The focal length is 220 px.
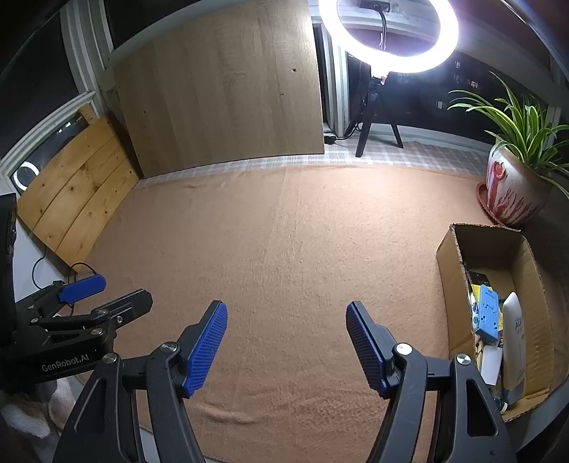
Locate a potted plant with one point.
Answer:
(512,192)

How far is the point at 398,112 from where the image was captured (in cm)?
48.5

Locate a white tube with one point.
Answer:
[514,335]

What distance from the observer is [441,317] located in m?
0.22

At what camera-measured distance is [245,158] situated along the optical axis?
1.694 feet

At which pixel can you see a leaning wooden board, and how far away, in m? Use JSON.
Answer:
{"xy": [228, 96], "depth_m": 0.408}

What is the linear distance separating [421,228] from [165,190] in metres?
0.58

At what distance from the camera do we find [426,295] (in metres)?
0.24

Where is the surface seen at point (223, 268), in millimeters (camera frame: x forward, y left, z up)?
(323, 93, -32)

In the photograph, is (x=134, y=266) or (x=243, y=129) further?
(x=243, y=129)

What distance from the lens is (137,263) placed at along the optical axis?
14.12 inches

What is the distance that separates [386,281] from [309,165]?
0.29 m

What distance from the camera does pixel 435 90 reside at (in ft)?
1.29

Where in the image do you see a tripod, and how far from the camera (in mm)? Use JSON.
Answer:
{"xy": [367, 116], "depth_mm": 401}

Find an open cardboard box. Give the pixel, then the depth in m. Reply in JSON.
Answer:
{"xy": [448, 278], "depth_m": 0.228}

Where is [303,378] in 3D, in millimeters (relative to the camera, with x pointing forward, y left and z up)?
(214, -21, -147)

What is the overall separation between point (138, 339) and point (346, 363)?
11.80 inches

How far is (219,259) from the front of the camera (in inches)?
13.13

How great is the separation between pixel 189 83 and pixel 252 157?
0.26 m

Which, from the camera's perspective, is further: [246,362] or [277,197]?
[277,197]

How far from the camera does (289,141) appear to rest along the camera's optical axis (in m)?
0.47

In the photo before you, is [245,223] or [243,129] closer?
[245,223]
